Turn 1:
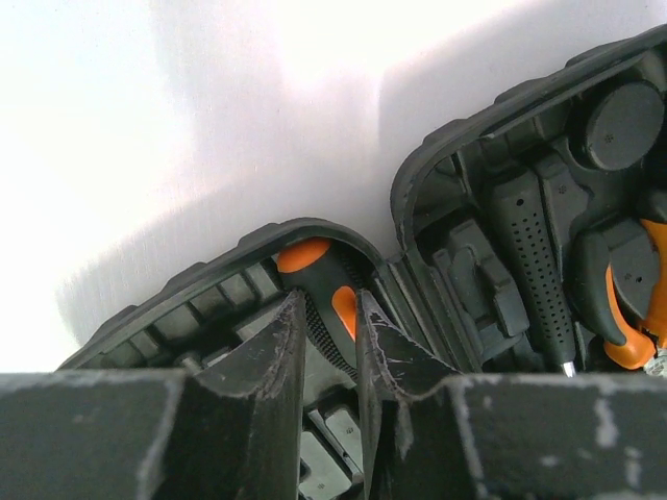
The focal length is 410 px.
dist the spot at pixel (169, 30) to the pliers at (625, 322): 23.6 centimeters
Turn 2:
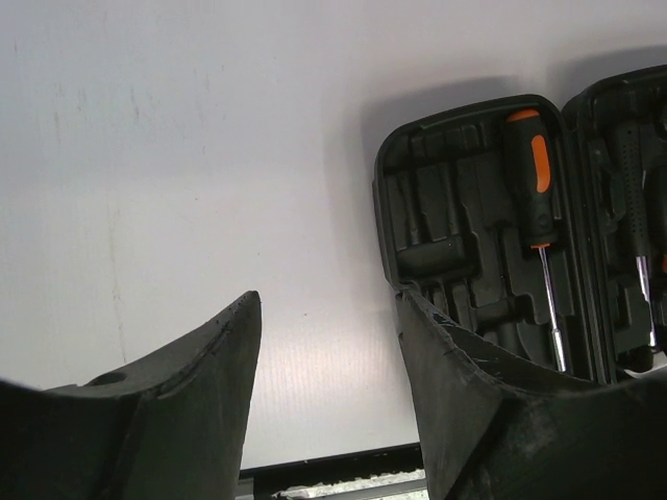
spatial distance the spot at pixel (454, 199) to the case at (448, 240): 2.9 centimeters
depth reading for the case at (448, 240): 28.9 centimeters
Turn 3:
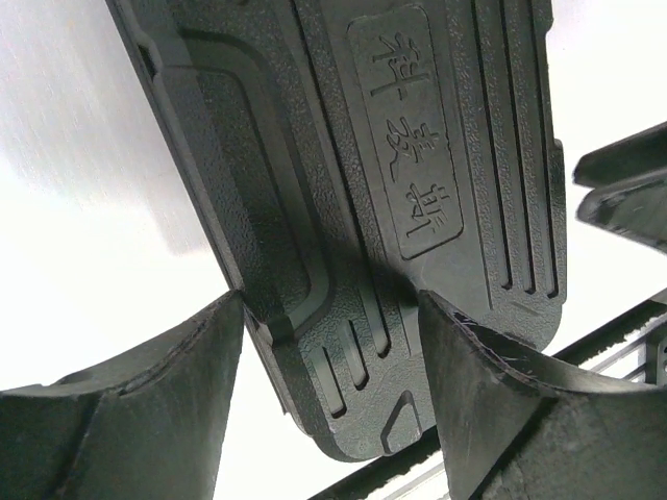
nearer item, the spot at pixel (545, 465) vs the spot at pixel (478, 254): the spot at pixel (545, 465)
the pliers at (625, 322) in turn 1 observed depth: 19.8 centimeters
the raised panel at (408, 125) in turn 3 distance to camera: 13.5 centimeters
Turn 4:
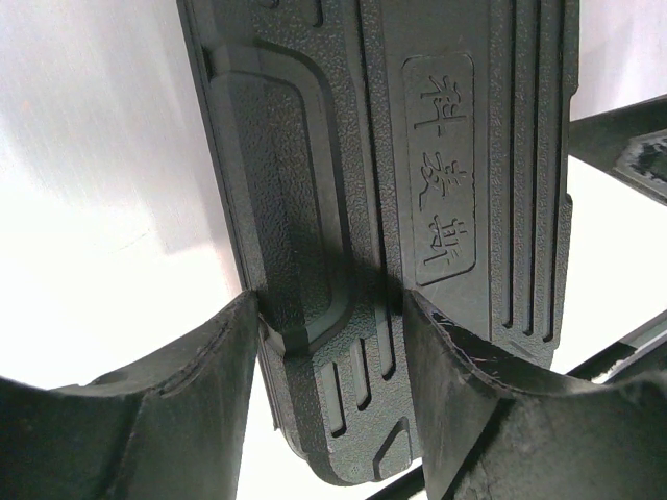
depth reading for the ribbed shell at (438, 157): 14.2 centimeters
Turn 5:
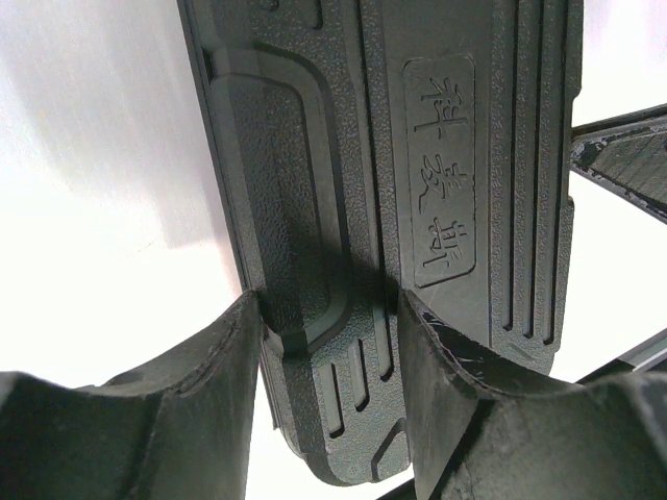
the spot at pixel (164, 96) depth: 15.6 centimeters
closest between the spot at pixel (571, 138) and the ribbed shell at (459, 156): the ribbed shell at (459, 156)
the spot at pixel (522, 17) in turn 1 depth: 15.5 centimeters
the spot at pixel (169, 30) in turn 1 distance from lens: 13.5 centimeters
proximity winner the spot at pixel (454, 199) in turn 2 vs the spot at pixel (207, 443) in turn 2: the spot at pixel (207, 443) in turn 2
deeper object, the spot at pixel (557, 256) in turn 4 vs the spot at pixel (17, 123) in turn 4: the spot at pixel (557, 256) in turn 4
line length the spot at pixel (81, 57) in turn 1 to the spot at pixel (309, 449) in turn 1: 17.9 centimeters
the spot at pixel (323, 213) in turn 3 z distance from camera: 13.1 centimeters
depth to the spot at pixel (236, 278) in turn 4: 18.6 centimeters
